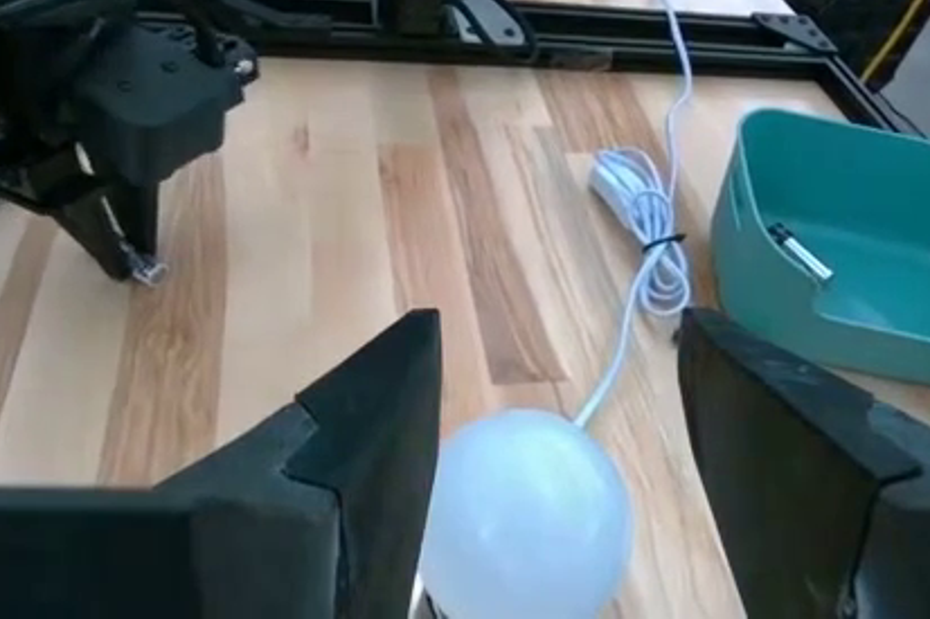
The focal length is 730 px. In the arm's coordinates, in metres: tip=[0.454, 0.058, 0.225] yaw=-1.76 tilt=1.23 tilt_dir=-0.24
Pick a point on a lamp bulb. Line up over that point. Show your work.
Lamp bulb: pixel (523, 507)
Where the gripper would land: (474, 599)
Gap right in the image ≈ 0.009 m
Gap up in the image ≈ 0.015 m
Image right, in the arm's axes = (cos(yaw), sin(yaw)) = (cos(-1.76), sin(-1.76)) = (-0.188, -0.982)
Image up, in the arm's axes = (-sin(yaw), cos(yaw)) = (0.982, -0.188)
Move = gap right × image right + gap up × image up = 0.009 × (-0.188, -0.982) + 0.015 × (0.982, -0.188) = (0.013, -0.012) m
New position = tip + move = (0.454, 0.058) + (0.013, -0.012) = (0.467, 0.046) m
Distance to move = √(0.013² + (-0.012)²) = 0.018 m
Lined up before moving (within 0.02 m)? 0.018 < 0.02, so yes
